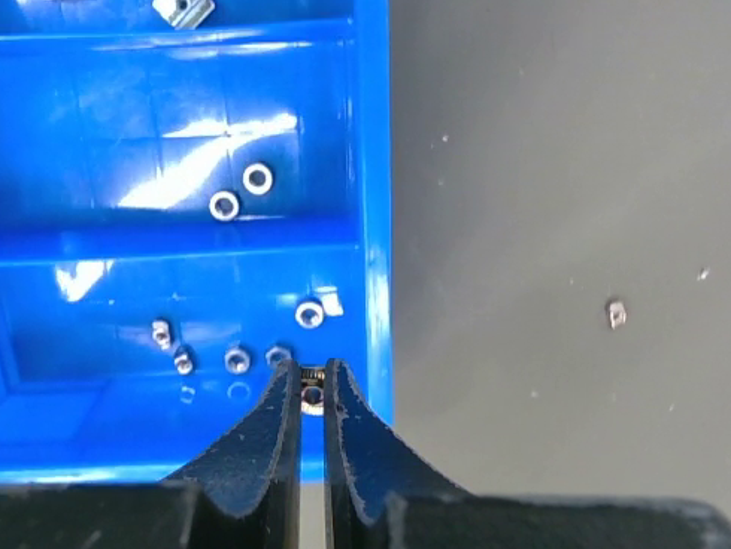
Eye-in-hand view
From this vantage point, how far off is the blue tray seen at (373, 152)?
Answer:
The blue tray seen at (373, 152) is at a depth of 199 mm.
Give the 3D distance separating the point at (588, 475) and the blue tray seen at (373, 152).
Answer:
The blue tray seen at (373, 152) lies at a distance from the point at (588, 475) of about 251 mm.
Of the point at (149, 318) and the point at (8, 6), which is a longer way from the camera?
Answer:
As for the point at (149, 318) and the point at (8, 6), the farther away is the point at (149, 318).
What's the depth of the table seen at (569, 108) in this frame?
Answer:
The depth of the table seen at (569, 108) is 283 mm.
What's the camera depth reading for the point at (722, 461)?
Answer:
The distance between the lens and the point at (722, 461) is 349 mm.
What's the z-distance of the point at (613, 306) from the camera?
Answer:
Measured from the camera, the point at (613, 306) is 313 mm away.
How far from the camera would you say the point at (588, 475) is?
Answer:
The image puts the point at (588, 475) at a depth of 345 mm.
